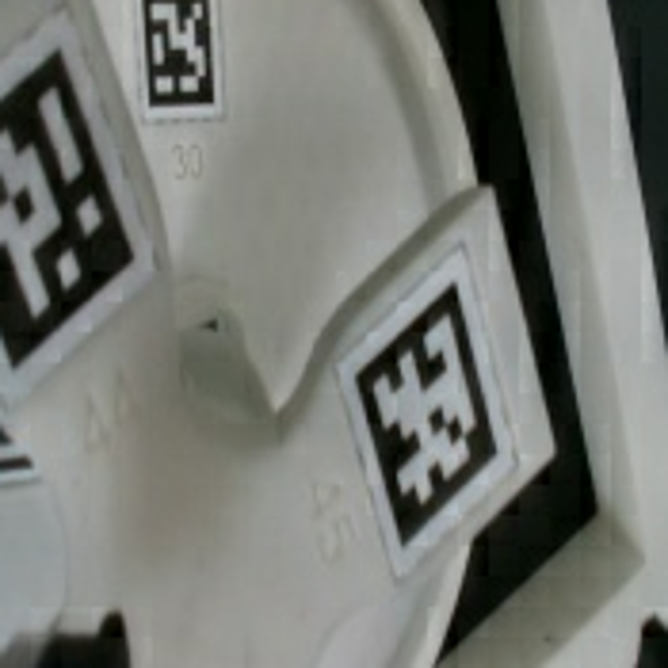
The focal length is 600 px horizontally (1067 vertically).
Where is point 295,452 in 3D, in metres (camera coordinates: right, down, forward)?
(-0.006, 0.011, 0.102)

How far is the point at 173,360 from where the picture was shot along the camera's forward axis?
96mm

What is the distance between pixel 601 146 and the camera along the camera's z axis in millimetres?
200

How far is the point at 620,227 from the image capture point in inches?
8.06

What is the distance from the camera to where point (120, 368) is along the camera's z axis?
0.308 ft

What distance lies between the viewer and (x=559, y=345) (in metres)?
0.23

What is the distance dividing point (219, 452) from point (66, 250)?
29 mm

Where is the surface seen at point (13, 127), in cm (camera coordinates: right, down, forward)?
(-4.6, -1.7, 8.9)

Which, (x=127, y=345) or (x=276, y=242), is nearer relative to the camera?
(x=127, y=345)

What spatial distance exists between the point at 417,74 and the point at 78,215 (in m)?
0.14

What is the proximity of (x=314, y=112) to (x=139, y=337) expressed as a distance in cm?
12.0

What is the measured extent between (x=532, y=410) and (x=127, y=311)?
0.07 metres

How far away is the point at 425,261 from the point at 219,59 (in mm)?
115

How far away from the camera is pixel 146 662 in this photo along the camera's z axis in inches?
3.91

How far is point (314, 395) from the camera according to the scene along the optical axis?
0.10 m

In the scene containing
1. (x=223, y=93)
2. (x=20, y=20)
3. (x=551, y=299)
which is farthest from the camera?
(x=551, y=299)

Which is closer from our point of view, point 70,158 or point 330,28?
point 70,158

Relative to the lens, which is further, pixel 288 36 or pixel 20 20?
pixel 288 36

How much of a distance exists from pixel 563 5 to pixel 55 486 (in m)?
0.17

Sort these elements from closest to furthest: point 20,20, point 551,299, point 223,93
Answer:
point 20,20
point 223,93
point 551,299

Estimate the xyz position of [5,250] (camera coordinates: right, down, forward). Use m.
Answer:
(-0.048, -0.007, 0.089)

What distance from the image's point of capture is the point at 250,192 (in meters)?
0.20

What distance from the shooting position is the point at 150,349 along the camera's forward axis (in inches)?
3.73
